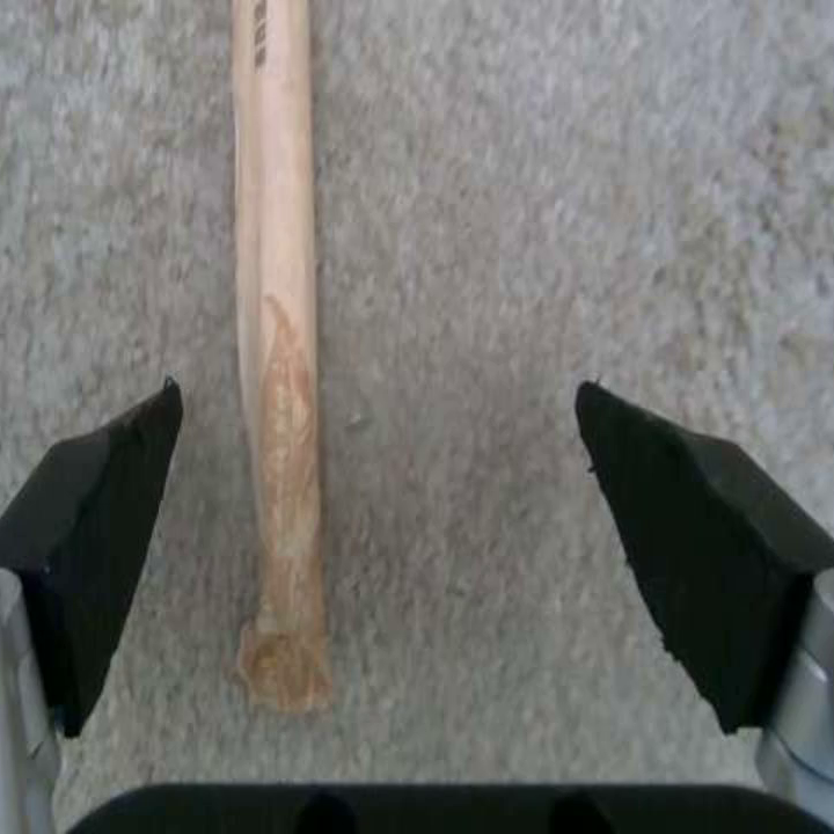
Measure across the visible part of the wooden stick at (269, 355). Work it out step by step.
Actual size ≈ 1.8 cm
Endpoints: (237, 355), (316, 355)
Size in pixels = 316 - 237 = 79 px
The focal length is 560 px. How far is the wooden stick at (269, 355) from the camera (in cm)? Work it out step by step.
Depth = focal length × actual size / size in pixels = 560 × 1.8 / 79 = 12.8 cm
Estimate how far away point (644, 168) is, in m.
0.133
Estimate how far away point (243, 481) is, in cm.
12.6
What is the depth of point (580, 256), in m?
0.131
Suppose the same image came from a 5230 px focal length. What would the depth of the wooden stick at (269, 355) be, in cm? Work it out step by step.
Depth = focal length × actual size / size in pixels = 5230 × 1.8 / 79 = 119.2 cm
